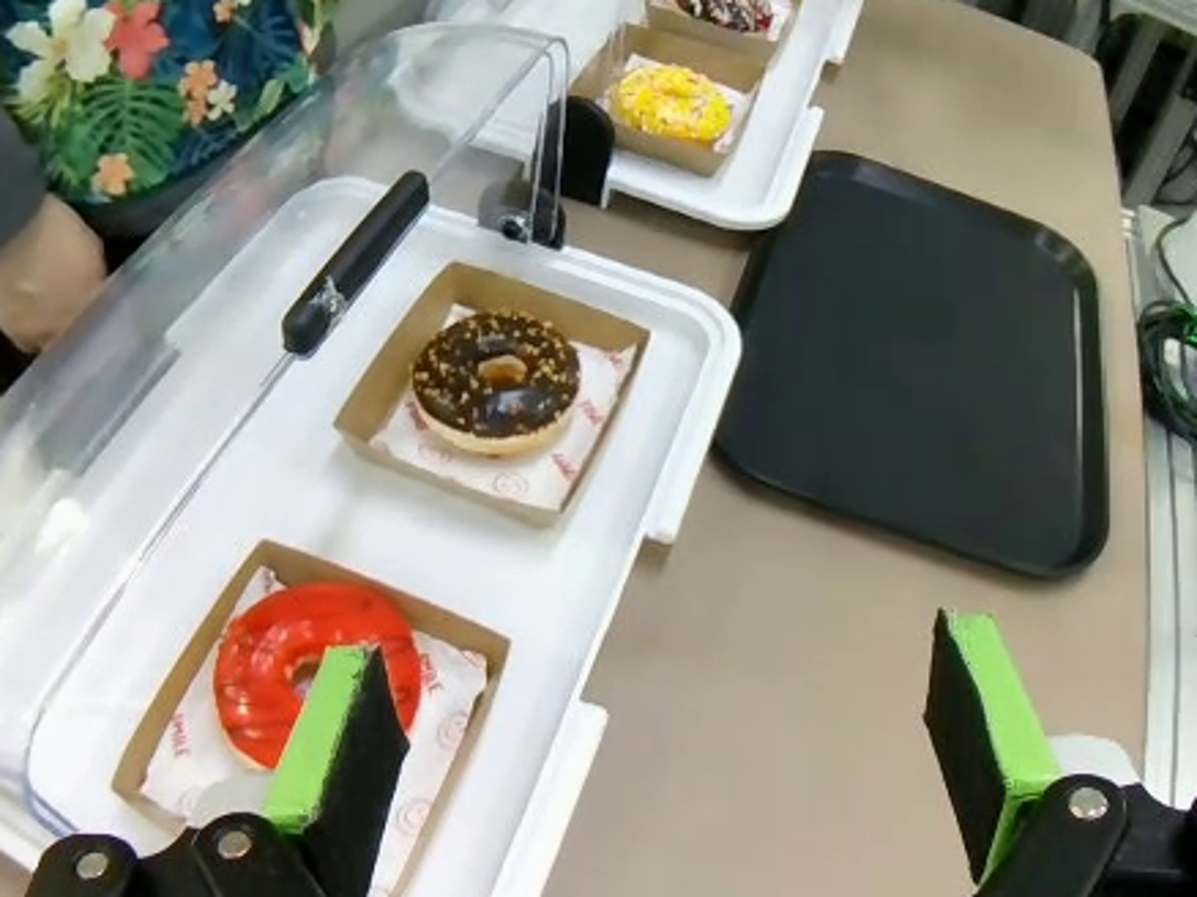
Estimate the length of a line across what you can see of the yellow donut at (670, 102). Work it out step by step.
Real size ≈ 9.2 cm
Edge pixels: (613, 93), (732, 110)
Size in the image = √((732 - 613)² + (110 - 93)²) = 120 px
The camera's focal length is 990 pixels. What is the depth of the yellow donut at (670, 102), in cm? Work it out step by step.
Distance from the camera = focal length · real size / size in the image = 990 · 9.2 / 120 = 75.9 cm
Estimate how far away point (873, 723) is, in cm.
45.8
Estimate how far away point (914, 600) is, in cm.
51.1
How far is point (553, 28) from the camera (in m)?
0.595
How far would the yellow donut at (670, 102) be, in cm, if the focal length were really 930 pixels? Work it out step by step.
Distance from the camera = focal length · real size / size in the image = 930 · 9.2 / 120 = 71.3 cm
